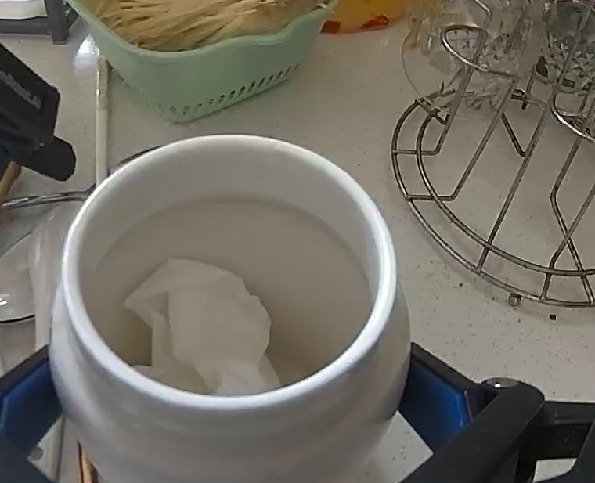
Query: Depth reading at the white jar near (226,231)?
(A) 6.4 cm
(B) 13.0 cm
(C) 3.1 cm
Result: (B)
Query: Could you figure out which of the point at (264,64) and the point at (495,474) is farther away?
(A) the point at (495,474)
(B) the point at (264,64)
Result: (B)
Query: For this image, determine the depth of the point at (390,446).
(A) 31.1 cm
(B) 20.7 cm
(C) 46.5 cm
Result: (B)
Query: Which one is closer to the lens, the point at (457,449) or the point at (198,31), in this image?
(A) the point at (198,31)
(B) the point at (457,449)
Result: (B)
Query: What's the camera's distance to the point at (537,275)?
(A) 27.2 cm
(B) 7.0 cm
(C) 13.8 cm
Result: (A)
